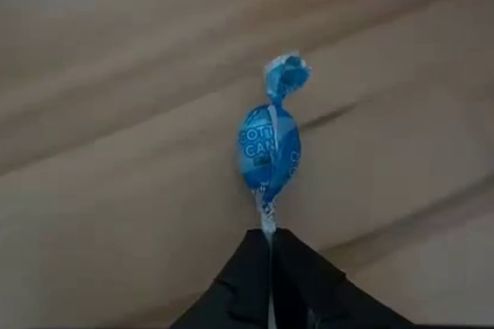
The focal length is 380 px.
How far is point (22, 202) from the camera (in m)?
0.110
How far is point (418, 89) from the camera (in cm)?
12.2
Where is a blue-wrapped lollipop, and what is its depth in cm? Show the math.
Position in the image: (270, 151)
Edges: (239, 140), (300, 146)
Size in pixels = √((300 - 239)² + (146 - 140)²) = 61 px
Actual size ≈ 1.7 cm
Distance from the camera = focal length × actual size / size in pixels = 380 × 1.7 / 61 = 10.6 cm
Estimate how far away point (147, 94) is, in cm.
11.6
